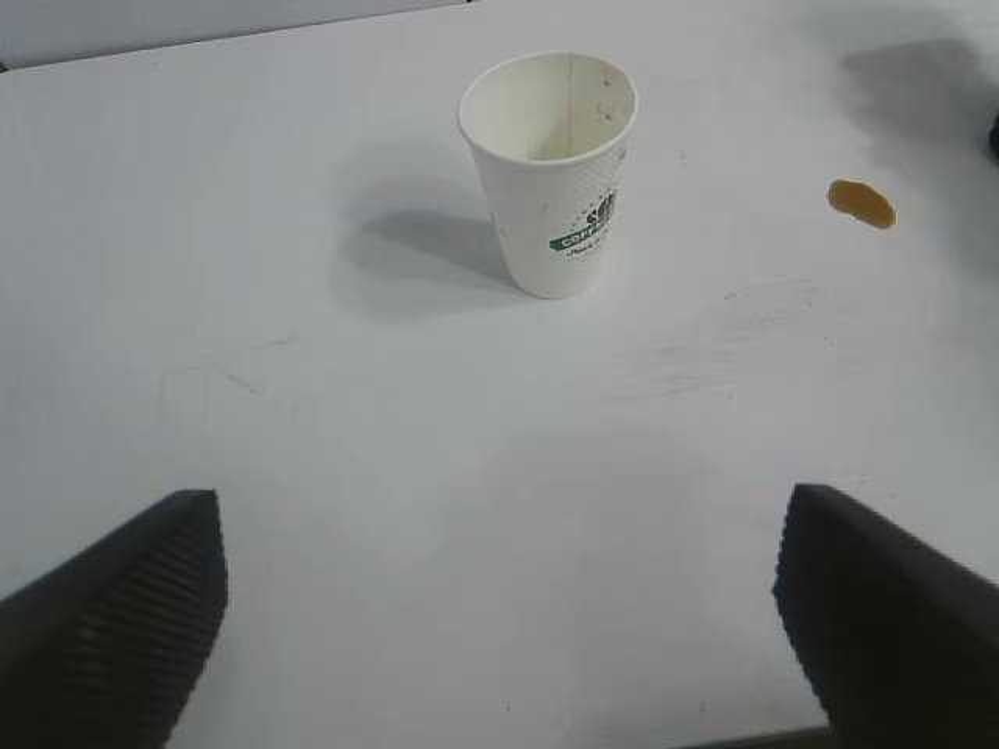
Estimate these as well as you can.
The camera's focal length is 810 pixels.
If the cup at (x=547, y=120) is towed to the left on screen, is it being pulled toward the stain at (x=854, y=198)?
No
With a horizontal ruler's zero at the left edge of the photo, which has the larger reading, the cup at (x=547, y=120) or the stain at (x=854, y=198)?
The stain
